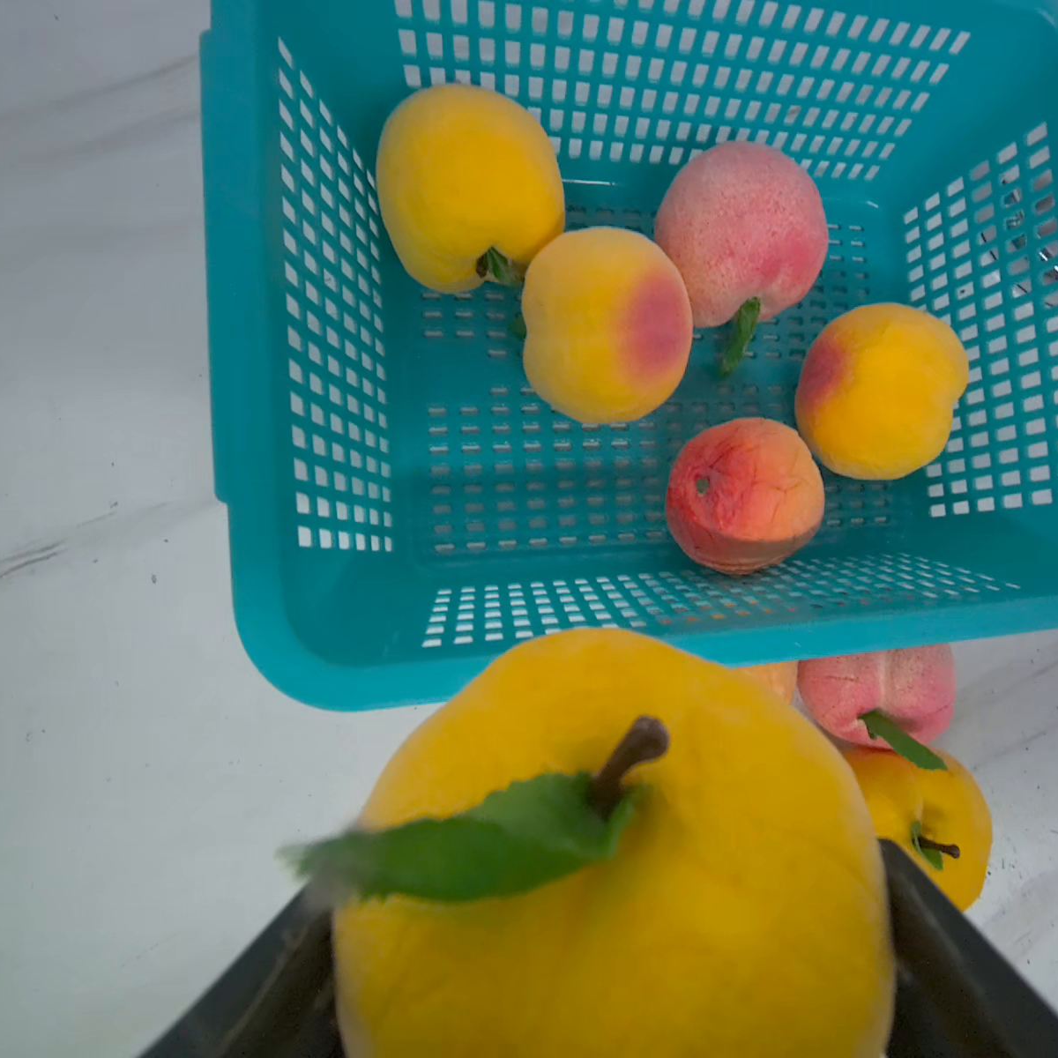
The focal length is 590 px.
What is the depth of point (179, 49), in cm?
27.5
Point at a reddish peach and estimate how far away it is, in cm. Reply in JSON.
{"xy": [744, 494], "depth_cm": 24.8}
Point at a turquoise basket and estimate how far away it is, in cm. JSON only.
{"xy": [444, 523], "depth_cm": 28.7}
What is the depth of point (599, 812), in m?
0.07
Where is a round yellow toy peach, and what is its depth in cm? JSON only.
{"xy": [609, 321], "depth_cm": 23.5}
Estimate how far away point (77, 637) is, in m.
0.25
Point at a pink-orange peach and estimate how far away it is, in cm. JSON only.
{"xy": [738, 226], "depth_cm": 25.2}
